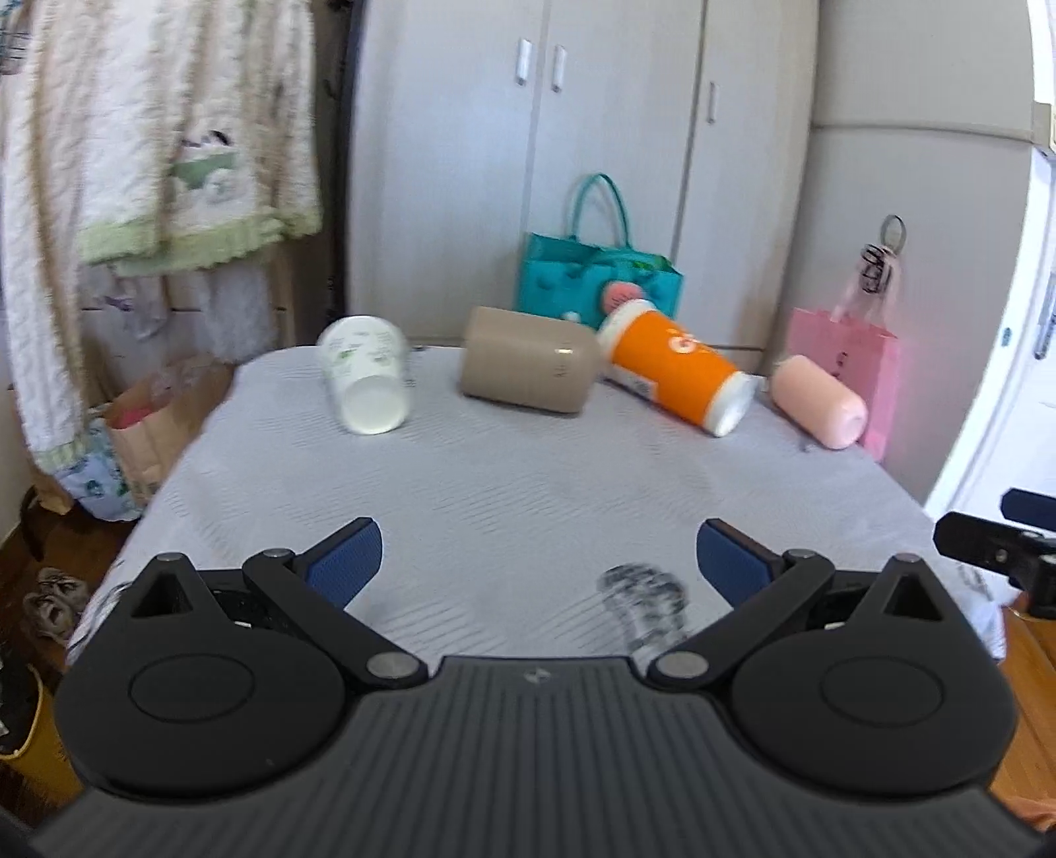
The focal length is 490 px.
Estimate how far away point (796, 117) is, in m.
0.931
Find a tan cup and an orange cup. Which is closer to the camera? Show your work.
Tan cup: pixel (522, 358), depth ~ 37.7 cm
Orange cup: pixel (654, 358), depth ~ 42.1 cm
Depths: 37.7 < 42.1
Closer to the camera: tan cup
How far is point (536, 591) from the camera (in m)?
0.239
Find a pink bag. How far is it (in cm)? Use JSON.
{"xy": [859, 352], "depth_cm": 80.9}
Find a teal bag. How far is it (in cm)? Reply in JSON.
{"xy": [566, 275], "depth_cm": 81.1}
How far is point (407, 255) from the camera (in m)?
0.924
